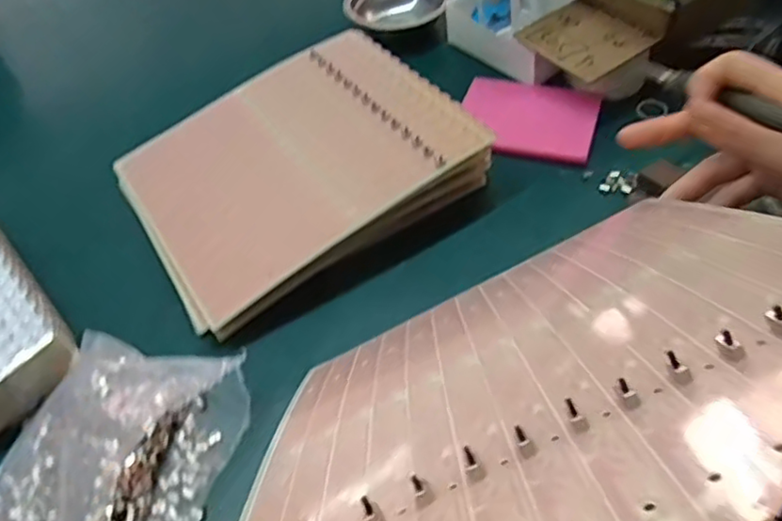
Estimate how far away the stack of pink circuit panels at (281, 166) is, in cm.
59.7
